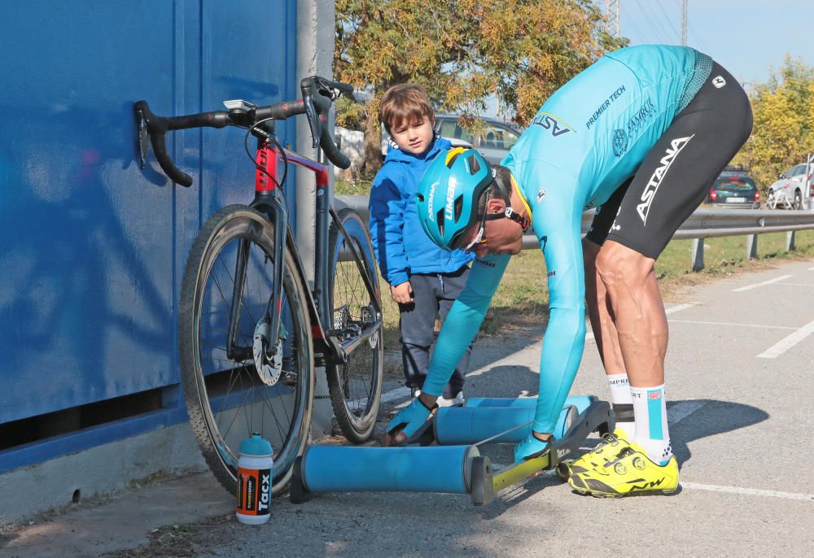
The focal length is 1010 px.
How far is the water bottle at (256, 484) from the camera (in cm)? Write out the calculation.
Opposite edges: (256, 433), (253, 525)
Actual size ≈ 31.3 cm
Size in pixels = √((256 - 253)² + (525 - 433)²) = 92 px
Depth = focal length · actual size / size in pixels = 1010 · 31.3 / 92 = 343.6 cm
